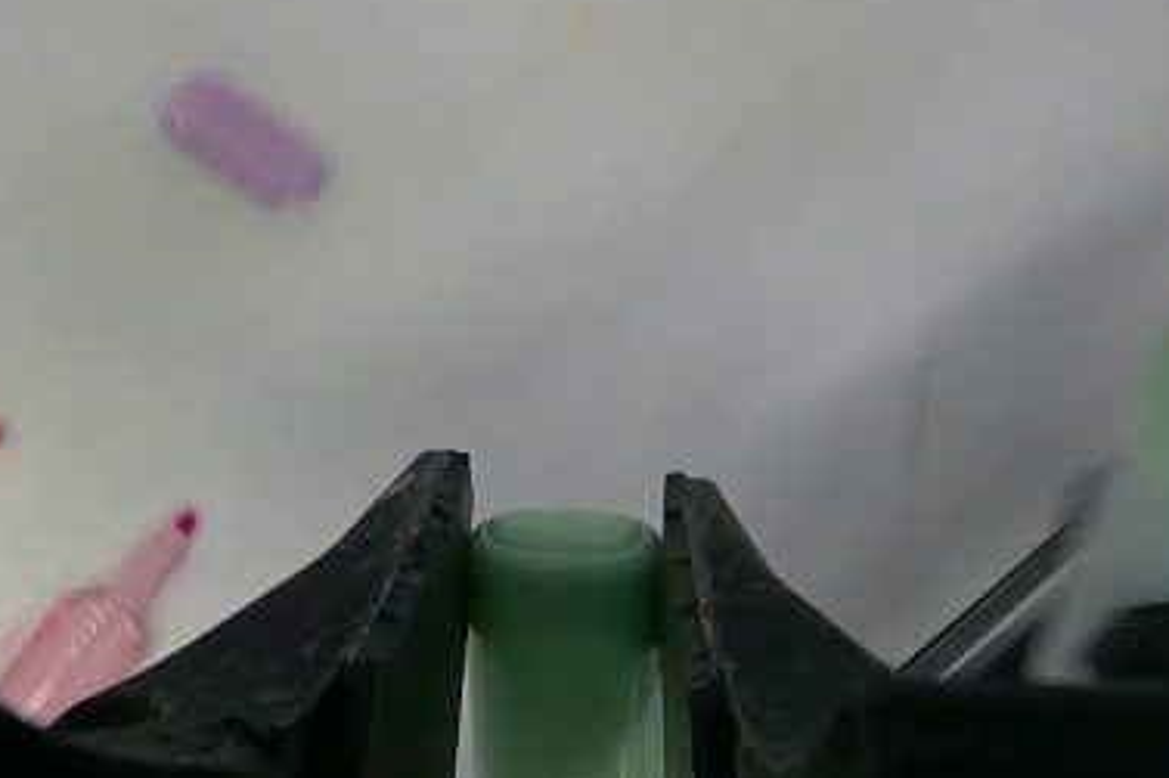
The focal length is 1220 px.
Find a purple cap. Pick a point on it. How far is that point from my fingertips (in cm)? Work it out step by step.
Where the fingertips would meet: pixel (567, 498), depth ≈ 14.9 cm
Purple cap: pixel (221, 125), depth ≈ 34.0 cm
Ahead = object depth − fingertip depth = 34.0 − 14.9 = 19.1 cm
Right of the fingertips ≈ -10.4 cm
Down from the fingertips ≈ -8.3 cm
Distance = √(ahead² + right² + down²) = √(19.1² + (-10.4)² + (-8.3)²) = 23.3 cm
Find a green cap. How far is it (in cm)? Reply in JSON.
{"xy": [565, 581], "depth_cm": 13.7}
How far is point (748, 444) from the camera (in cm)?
40.9
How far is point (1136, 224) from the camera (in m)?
0.484
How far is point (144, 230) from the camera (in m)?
0.343
